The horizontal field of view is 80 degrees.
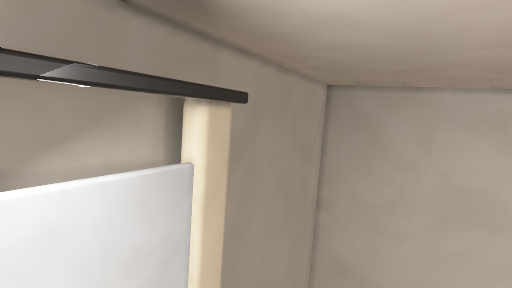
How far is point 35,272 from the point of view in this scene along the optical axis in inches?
20.93

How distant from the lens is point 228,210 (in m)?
1.292

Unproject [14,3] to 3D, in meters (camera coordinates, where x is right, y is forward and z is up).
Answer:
(-0.440, 0.561, 0.256)

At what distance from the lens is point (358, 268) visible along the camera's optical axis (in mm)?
2305

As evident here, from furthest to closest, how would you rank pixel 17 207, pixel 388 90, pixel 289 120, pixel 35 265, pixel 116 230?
1. pixel 388 90
2. pixel 289 120
3. pixel 116 230
4. pixel 35 265
5. pixel 17 207

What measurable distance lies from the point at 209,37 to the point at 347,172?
63.56 inches

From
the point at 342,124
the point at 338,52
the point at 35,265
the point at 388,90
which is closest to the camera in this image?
the point at 35,265

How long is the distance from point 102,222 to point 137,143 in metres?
0.261

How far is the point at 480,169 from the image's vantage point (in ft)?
6.272

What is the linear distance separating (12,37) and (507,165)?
236.2cm

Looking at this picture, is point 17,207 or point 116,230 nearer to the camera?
point 17,207

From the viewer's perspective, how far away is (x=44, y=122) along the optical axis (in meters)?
0.628

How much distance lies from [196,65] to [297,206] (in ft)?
4.352

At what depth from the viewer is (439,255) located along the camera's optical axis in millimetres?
2045

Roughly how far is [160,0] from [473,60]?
1094 millimetres

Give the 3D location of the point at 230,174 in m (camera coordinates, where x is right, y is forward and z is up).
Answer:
(-0.106, 1.274, -0.126)

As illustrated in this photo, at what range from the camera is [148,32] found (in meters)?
0.830

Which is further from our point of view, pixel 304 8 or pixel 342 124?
pixel 342 124

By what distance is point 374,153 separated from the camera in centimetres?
220.5

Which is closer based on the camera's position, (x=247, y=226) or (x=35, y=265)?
(x=35, y=265)

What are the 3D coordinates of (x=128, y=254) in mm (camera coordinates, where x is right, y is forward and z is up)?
(-292, 704, -253)

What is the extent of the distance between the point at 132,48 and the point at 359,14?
22.33 inches

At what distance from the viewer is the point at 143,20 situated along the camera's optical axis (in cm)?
81.1
